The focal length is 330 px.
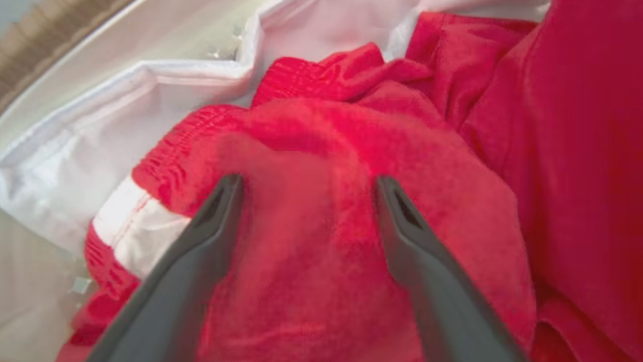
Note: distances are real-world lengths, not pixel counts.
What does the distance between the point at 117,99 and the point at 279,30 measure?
0.070 m

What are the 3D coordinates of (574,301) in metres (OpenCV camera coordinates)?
(0.083, 0.040, 0.111)

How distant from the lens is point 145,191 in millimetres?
108

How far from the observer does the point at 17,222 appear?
9.5cm

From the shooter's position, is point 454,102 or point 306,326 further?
point 454,102

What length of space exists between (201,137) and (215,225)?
0.042 m

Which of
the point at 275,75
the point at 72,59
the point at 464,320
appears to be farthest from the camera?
the point at 275,75

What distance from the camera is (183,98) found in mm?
122

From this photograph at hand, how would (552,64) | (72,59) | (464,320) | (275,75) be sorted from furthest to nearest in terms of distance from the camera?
1. (275,75)
2. (552,64)
3. (72,59)
4. (464,320)

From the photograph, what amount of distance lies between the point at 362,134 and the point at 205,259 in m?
0.067

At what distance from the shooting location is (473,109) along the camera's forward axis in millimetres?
137

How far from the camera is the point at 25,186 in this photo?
9.3 centimetres

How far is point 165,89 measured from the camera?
0.116 m

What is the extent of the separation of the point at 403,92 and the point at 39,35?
0.126 m

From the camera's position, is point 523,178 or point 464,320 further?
point 523,178

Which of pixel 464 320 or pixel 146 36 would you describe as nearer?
pixel 464 320

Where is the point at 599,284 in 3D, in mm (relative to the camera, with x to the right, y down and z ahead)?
(84, 31, 102)

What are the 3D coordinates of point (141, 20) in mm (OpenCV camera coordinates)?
(-56, -50, 95)

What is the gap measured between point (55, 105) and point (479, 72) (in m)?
0.159

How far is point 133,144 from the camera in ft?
0.380

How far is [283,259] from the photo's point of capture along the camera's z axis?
0.317ft

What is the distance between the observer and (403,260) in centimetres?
8.6

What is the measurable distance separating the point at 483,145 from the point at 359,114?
5.2 cm
